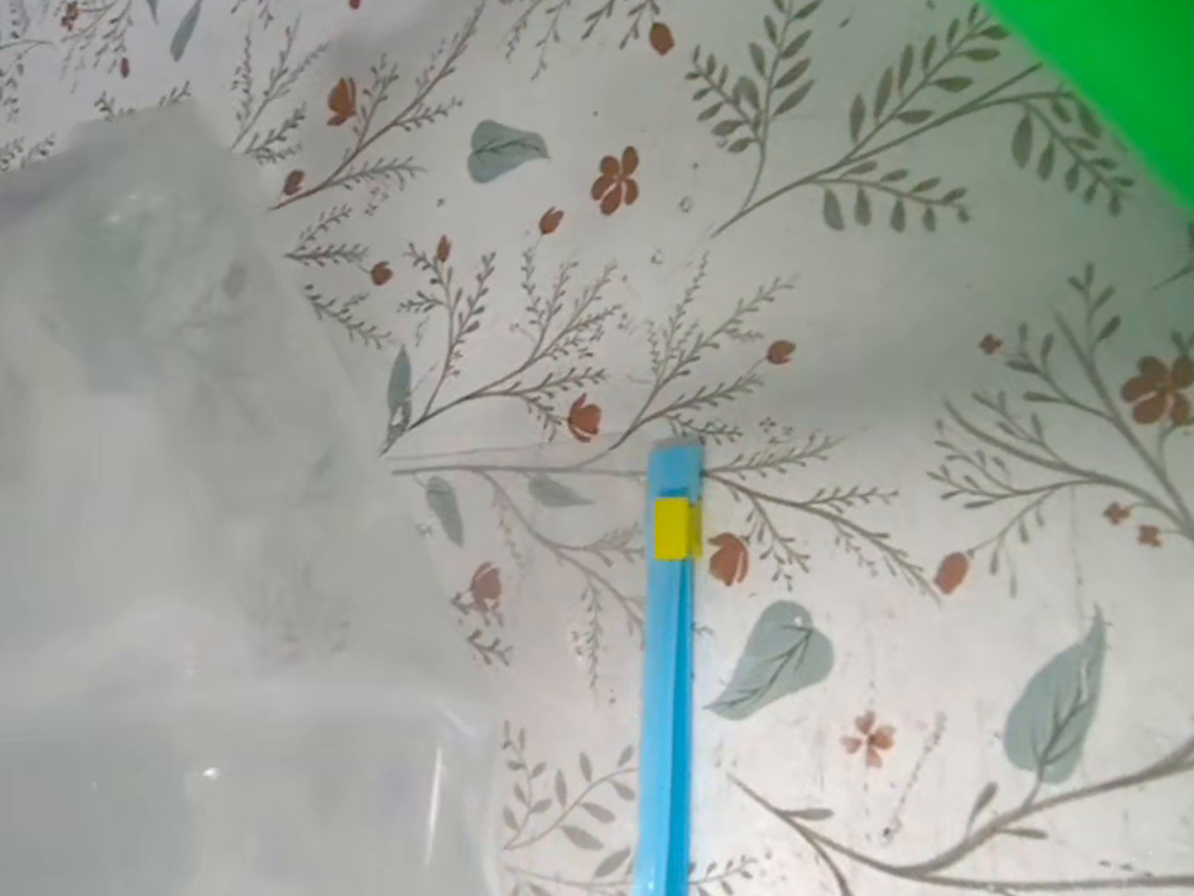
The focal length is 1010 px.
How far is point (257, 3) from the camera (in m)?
0.38
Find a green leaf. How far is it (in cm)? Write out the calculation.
Pixel: (789, 655)
Opposite edges: (756, 710), (809, 615)
Apparent span = √((809 − 756)² + (710 − 615)²) = 109 px
Actual span ≈ 2.4 cm
Depth = focal length × actual span ÷ apparent span = 1010 × 2.4 ÷ 109 = 22.2 cm
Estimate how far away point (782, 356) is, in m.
0.24
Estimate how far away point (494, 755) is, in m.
0.28
